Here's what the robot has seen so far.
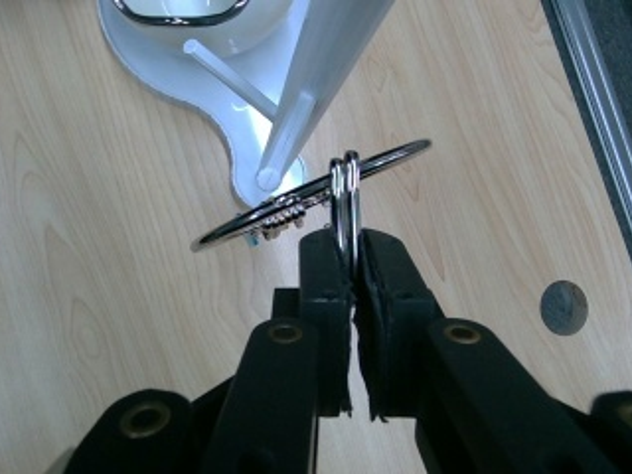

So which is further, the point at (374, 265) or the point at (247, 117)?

I think the point at (247, 117).

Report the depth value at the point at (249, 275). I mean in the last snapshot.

About 33.1cm.

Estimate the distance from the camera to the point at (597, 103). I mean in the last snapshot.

Somewhere near 110.1cm.

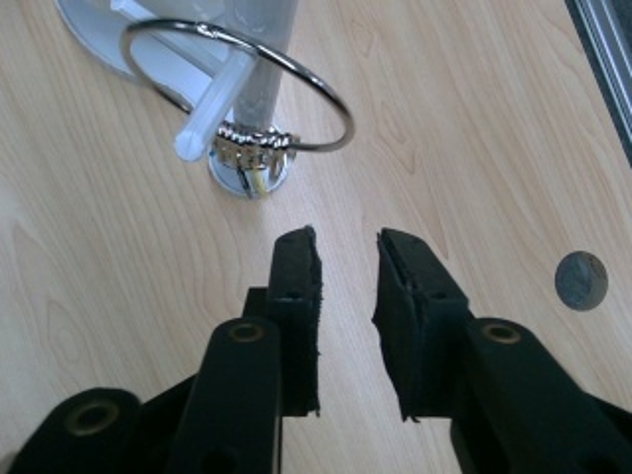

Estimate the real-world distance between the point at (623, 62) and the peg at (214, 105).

Just about 125.3cm.

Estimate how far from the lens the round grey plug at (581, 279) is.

Roughly 36.0cm from the viewpoint.

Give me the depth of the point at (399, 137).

Approximately 33.3cm.

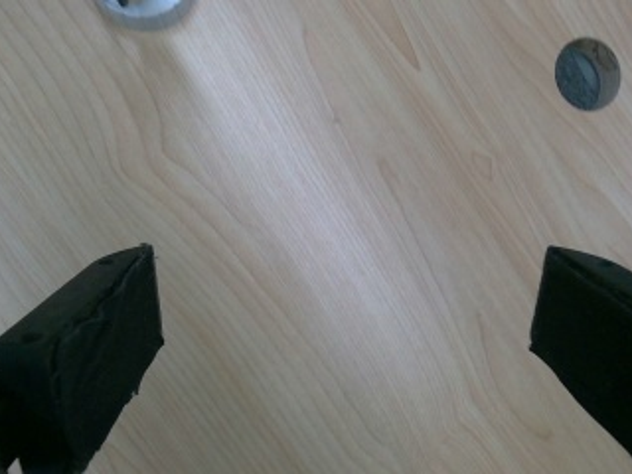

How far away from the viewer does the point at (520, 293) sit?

It's roughly 28.0cm from the lens.

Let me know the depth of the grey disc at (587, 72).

Looks like 29.1cm.

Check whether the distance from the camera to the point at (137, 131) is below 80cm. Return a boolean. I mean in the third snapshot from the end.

True

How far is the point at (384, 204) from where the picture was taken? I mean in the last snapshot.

That's 26.3cm.

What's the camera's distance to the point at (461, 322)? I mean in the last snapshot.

I'd say 27.3cm.

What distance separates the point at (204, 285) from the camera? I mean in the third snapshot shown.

About 24.5cm.

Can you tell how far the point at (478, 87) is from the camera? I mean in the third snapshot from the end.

Looks like 38.3cm.

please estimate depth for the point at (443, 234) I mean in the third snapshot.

I'd estimate 27.0cm.

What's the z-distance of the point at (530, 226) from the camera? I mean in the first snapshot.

About 38.5cm.

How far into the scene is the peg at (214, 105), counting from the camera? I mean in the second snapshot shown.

The peg at (214, 105) sits about 10.4cm away.

